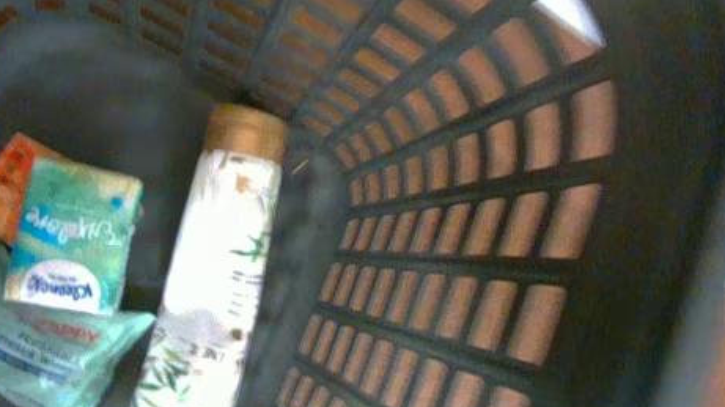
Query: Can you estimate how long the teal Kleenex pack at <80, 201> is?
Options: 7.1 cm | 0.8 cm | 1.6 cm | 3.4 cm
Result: 7.1 cm
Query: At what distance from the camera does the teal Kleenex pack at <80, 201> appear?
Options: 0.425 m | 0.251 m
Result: 0.251 m
